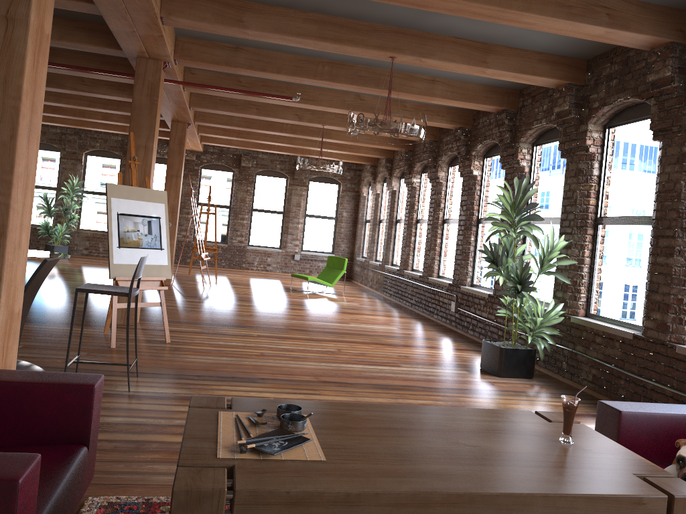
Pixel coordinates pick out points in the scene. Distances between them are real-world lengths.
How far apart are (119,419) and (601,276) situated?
15.4 ft

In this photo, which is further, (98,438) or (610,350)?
(610,350)

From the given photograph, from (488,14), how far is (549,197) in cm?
317

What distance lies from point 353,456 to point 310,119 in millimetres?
8567

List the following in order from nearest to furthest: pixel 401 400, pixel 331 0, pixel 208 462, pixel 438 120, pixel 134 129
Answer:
pixel 208 462, pixel 401 400, pixel 331 0, pixel 134 129, pixel 438 120

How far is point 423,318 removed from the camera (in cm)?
1005

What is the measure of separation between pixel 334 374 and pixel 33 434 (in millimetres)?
3378

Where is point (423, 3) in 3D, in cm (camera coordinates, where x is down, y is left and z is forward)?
(-174, -62, 456)

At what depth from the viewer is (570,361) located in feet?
20.0

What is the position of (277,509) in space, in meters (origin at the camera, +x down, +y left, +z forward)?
(0.80, 0.19, 1.70)

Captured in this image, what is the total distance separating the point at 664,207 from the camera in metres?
5.01

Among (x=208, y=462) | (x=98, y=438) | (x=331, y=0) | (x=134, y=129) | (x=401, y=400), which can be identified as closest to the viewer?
(x=208, y=462)

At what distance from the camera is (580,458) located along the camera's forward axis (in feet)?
7.30

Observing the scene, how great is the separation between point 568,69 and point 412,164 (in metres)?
5.83

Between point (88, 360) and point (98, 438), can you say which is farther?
point (88, 360)

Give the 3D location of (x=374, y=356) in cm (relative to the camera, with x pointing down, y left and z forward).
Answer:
(139, -35, 648)

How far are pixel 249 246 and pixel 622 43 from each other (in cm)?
1255

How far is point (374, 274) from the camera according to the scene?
46.6 feet

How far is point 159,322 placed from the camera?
7181mm

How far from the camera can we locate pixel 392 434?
2.29 metres

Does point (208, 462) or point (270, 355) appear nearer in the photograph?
point (208, 462)

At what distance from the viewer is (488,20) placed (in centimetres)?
477

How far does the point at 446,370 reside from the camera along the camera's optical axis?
6134 millimetres
